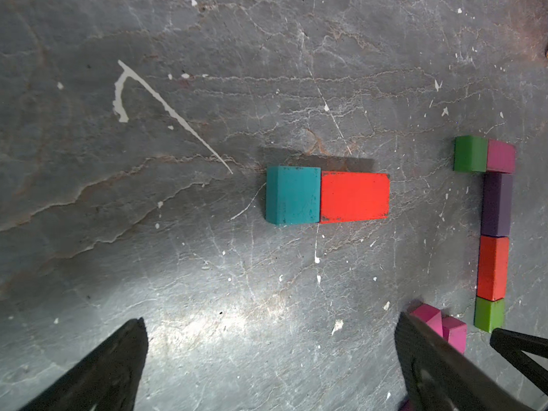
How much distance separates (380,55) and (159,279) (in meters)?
0.201

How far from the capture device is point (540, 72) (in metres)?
0.327

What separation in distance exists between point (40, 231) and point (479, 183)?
1.152 feet

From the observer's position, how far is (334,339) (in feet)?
0.625

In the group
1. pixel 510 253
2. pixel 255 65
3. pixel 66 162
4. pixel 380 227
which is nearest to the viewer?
pixel 66 162

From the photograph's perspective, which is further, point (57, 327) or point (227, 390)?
point (227, 390)

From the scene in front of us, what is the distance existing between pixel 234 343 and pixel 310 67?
161 millimetres

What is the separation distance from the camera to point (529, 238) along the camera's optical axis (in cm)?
34.7

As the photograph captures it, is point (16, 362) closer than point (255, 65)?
Yes

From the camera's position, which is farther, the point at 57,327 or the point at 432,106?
the point at 432,106

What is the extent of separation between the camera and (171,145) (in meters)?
0.125

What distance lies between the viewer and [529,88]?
1.033 ft

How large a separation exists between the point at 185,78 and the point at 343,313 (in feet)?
0.570

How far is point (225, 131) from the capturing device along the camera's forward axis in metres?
0.138

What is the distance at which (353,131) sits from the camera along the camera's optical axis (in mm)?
182

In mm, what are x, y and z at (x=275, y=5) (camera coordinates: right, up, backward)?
(1, 108, -144)

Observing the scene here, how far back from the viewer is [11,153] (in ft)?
0.323

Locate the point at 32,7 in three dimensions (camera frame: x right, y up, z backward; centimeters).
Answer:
(-9.4, 7.2, -9.6)

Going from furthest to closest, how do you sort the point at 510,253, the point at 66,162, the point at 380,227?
the point at 510,253 → the point at 380,227 → the point at 66,162

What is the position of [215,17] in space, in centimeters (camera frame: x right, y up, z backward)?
(-3.0, 9.1, -12.9)

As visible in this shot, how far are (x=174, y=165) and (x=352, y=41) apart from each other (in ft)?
0.465

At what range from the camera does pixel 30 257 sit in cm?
10.5

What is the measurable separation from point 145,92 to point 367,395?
0.813 ft
